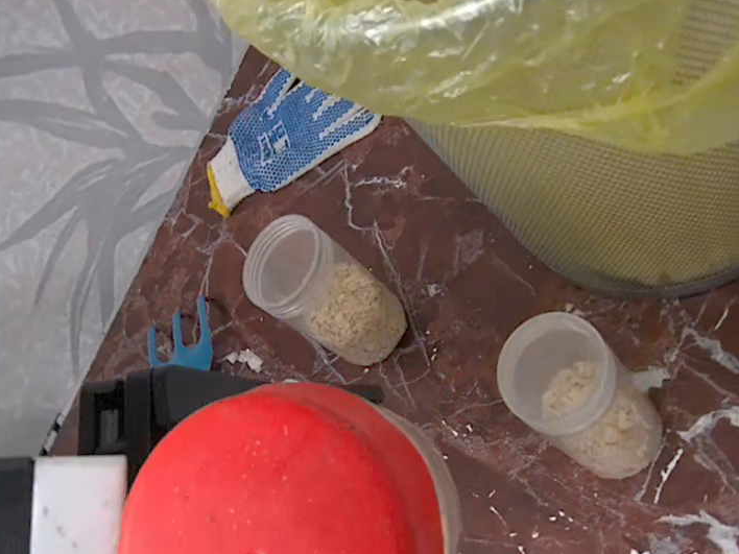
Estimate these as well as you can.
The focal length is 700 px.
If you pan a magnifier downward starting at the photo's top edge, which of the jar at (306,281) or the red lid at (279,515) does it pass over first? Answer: the jar
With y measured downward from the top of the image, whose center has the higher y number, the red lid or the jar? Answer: the red lid
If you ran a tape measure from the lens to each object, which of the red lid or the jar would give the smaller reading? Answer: the red lid
